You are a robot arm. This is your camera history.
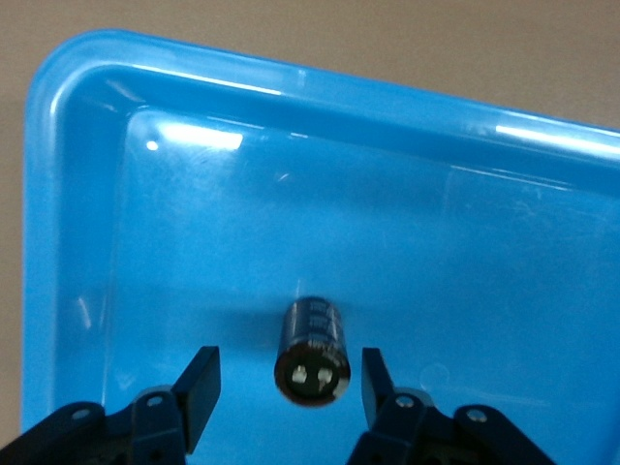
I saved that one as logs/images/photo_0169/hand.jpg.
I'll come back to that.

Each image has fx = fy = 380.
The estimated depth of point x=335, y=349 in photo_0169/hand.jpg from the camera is 14.6 cm.
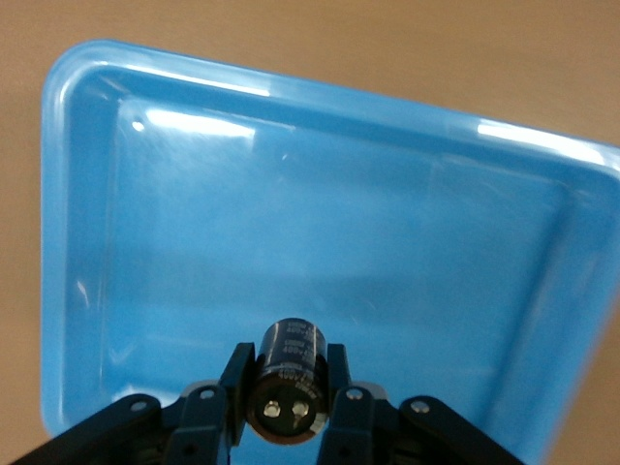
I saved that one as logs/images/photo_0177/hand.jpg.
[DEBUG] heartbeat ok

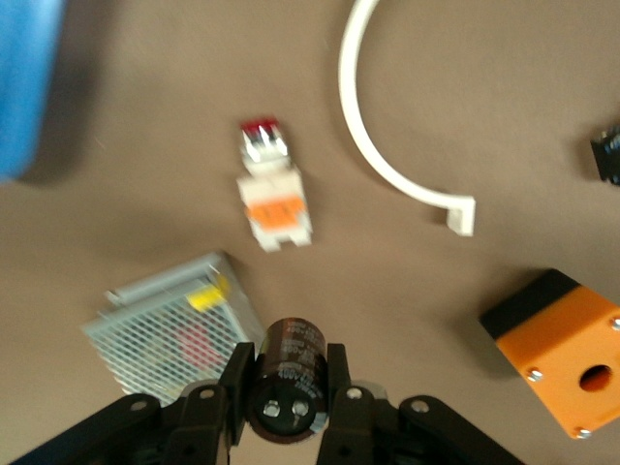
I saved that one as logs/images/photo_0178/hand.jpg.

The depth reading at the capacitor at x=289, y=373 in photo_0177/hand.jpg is 12.3 cm.
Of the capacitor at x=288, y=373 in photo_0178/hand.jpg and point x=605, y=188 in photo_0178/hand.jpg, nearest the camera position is the capacitor at x=288, y=373 in photo_0178/hand.jpg.
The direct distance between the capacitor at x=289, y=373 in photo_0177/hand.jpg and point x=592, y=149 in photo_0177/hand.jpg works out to 19.5 cm.
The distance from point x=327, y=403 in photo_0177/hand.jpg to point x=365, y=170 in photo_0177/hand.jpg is 14.4 cm.
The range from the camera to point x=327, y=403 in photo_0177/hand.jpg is 12.5 cm.
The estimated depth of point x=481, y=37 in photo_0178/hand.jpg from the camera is 22.9 cm.
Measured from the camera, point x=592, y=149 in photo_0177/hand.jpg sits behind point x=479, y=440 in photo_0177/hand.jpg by 10.2 cm.
